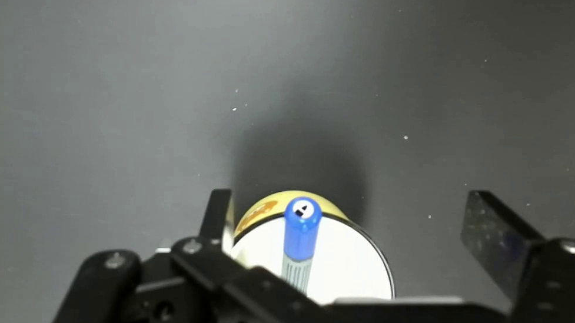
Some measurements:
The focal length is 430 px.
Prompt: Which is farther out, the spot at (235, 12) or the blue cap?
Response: the spot at (235, 12)

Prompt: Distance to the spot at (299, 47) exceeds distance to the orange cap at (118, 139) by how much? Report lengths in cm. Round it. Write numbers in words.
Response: not found

